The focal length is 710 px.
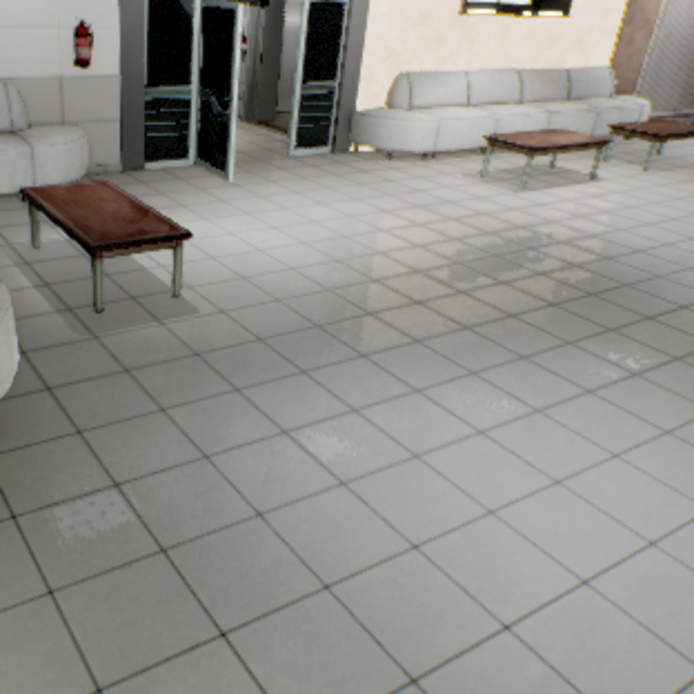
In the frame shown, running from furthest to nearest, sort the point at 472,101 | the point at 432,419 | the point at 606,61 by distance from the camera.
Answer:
the point at 606,61 > the point at 472,101 > the point at 432,419

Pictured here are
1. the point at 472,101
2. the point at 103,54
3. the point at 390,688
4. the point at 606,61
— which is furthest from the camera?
the point at 606,61

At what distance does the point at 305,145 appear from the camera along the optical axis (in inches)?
400

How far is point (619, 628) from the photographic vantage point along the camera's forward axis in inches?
121

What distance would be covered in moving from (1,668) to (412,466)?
7.23 feet

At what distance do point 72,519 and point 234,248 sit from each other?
3804 mm

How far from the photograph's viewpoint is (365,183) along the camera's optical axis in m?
9.06

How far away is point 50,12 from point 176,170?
2321 mm

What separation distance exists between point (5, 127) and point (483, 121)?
6766 millimetres

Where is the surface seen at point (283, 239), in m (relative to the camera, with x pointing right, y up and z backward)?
(-0.66, 1.04, -6.83)

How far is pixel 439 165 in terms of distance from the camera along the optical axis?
34.0ft

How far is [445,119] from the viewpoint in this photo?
1035 centimetres

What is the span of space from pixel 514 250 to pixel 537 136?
3351 millimetres

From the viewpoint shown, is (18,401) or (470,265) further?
(470,265)

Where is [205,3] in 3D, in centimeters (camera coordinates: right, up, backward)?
(-170, 403, -816)

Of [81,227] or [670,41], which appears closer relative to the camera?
[81,227]

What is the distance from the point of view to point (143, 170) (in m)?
8.57

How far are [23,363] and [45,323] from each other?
577 mm

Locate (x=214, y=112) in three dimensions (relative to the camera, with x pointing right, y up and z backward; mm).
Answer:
(-1643, 2837, -8434)

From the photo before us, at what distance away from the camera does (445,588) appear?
10.2 ft

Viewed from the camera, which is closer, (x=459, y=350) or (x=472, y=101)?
(x=459, y=350)

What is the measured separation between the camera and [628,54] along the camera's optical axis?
14.0 metres

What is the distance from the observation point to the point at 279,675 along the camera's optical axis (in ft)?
8.39
